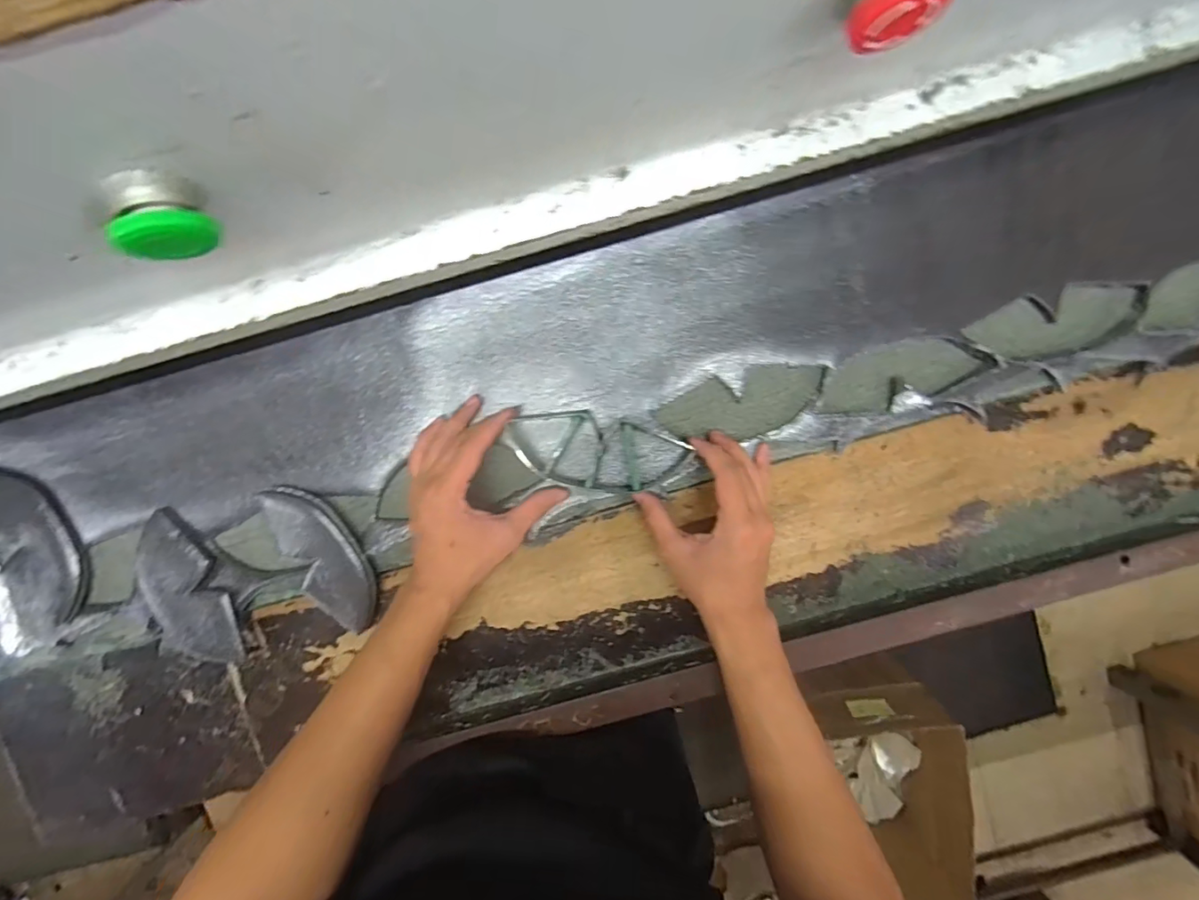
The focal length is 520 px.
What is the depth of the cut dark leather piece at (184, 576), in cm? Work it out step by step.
Edge pixels: (161, 508), (224, 664)
Real span ≈ 14.5 cm
Span in the image = √((224 - 161)² + (664 - 508)²) = 168 px
Depth = focal length · real span / span in the image = 520 · 14.5 / 168 = 44.9 cm
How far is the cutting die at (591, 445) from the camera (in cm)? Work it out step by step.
Edge pixels: (505, 430), (687, 473)
Real span ≈ 15.9 cm
Span in the image = √((687 - 505)² + (473 - 430)²) = 187 px
Depth = focal length · real span / span in the image = 520 · 15.9 / 187 = 44.2 cm
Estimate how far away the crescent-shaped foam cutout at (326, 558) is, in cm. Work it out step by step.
Edge pixels: (283, 486), (363, 631)
Real span ≈ 14.3 cm
Span in the image = √((363 - 283)² + (631 - 486)²) = 166 px
Depth = focal length · real span / span in the image = 520 · 14.3 / 166 = 44.8 cm
